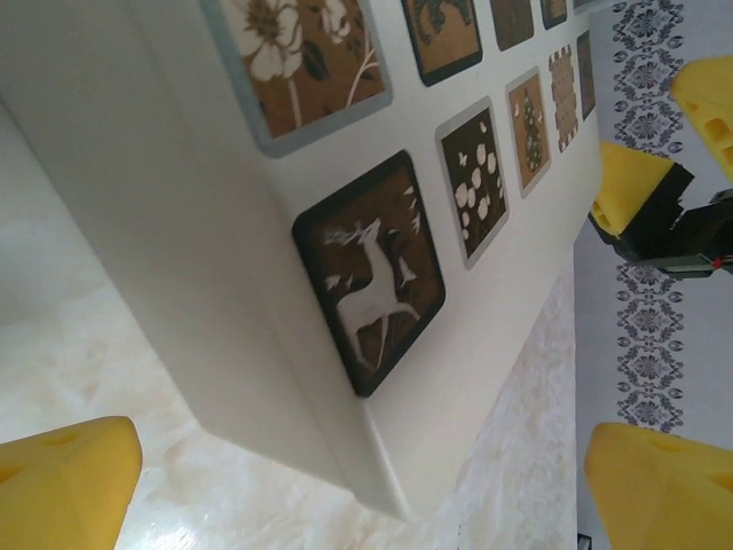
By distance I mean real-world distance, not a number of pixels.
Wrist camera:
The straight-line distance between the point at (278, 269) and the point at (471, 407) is 3in.
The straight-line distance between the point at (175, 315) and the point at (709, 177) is 24in.
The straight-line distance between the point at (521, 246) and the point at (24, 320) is 6in.
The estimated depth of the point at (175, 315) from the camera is 5in.
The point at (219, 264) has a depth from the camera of 4in.
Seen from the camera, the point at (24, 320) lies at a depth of 5in.
